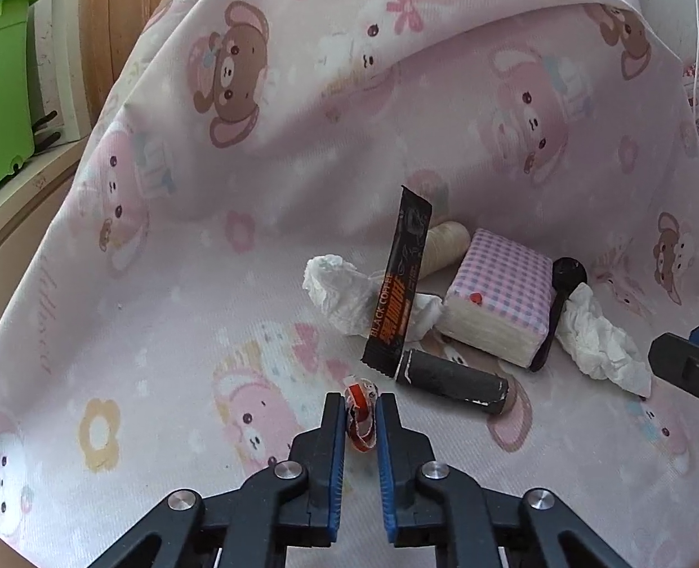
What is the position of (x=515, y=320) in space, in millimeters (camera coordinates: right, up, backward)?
(74, -16, -142)

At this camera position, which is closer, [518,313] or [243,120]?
[518,313]

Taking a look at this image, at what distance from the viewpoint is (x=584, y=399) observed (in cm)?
14.1

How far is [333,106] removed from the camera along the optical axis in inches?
7.11

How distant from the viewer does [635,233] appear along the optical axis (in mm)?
205

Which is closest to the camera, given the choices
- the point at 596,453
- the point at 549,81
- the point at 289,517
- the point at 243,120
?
the point at 289,517

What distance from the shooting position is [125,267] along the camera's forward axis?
160 millimetres

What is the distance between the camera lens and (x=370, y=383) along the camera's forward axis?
13.9 cm

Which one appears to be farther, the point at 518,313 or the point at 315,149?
the point at 315,149

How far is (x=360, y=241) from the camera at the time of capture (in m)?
0.208

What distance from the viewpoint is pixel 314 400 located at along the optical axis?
0.447 ft

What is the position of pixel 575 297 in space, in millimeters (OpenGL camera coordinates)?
(136, -6, -177)

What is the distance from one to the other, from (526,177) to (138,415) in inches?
9.43

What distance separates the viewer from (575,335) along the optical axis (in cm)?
15.8

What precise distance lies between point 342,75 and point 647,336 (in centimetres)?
25.9

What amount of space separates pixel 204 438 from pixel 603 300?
25.8 centimetres

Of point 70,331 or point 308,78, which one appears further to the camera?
point 308,78

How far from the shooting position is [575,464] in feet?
0.375

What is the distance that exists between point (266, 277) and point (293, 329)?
3.9cm

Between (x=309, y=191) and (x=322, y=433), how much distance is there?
147mm

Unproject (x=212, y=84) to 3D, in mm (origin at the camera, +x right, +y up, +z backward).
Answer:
(-83, 123, -175)

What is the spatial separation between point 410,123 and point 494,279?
0.326ft

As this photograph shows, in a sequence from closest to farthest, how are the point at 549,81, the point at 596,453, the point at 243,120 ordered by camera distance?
the point at 596,453 → the point at 549,81 → the point at 243,120
